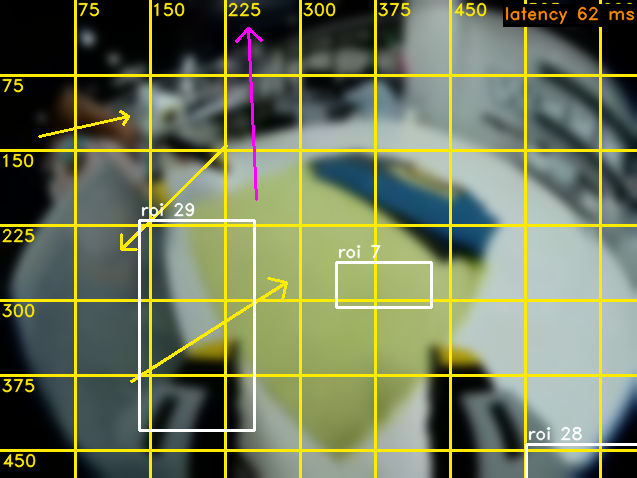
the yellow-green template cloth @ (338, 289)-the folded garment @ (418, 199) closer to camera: yellow-green template cloth
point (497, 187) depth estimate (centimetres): 40
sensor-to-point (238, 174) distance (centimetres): 37
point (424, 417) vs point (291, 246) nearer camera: point (424, 417)
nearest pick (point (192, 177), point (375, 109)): point (192, 177)
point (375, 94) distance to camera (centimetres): 166
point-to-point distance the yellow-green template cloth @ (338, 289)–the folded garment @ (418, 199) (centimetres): 20
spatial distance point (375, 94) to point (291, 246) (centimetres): 217
